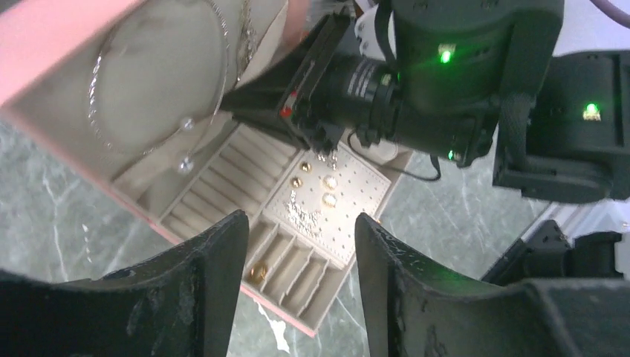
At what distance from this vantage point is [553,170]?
0.553 ft

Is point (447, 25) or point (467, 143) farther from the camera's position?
point (467, 143)

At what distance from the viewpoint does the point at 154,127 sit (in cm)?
21.3

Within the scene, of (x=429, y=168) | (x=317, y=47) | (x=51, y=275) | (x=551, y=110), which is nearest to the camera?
(x=551, y=110)

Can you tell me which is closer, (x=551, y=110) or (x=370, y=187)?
(x=551, y=110)

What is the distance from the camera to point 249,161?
310 mm

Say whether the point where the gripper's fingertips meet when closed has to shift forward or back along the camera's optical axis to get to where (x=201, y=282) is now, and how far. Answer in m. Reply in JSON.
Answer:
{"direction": "back", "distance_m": 0.063}

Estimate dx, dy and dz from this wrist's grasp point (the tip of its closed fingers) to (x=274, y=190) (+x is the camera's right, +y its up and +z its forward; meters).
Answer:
(-0.032, 0.008, 0.158)

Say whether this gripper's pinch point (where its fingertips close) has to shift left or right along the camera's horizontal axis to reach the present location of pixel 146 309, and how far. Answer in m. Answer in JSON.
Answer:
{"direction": "left", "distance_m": 0.025}

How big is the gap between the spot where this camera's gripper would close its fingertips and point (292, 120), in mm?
94

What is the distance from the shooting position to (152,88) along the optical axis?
18.8 centimetres

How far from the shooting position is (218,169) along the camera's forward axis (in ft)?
0.967

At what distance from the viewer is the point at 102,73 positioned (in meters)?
0.147

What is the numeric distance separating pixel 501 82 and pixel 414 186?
308 mm

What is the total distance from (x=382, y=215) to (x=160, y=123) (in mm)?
301

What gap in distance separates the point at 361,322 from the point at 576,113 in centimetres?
31.1

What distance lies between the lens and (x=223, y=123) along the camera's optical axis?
0.285m

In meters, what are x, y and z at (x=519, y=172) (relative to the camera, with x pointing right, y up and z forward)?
(0.114, 0.004, 0.177)

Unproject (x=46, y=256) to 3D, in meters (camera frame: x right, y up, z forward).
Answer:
(-0.246, -0.070, 0.291)

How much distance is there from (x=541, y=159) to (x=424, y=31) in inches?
3.84

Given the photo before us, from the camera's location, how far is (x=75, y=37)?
0.383 feet

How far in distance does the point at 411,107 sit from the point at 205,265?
0.519 ft

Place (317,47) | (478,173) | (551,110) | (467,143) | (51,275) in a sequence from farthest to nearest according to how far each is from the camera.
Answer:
(478,173)
(51,275)
(317,47)
(467,143)
(551,110)

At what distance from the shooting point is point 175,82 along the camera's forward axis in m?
0.202

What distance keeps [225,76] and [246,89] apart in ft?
0.061

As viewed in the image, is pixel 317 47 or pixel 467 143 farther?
pixel 317 47

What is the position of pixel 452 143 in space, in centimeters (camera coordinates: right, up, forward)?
(8.6, 2.3, 19.8)
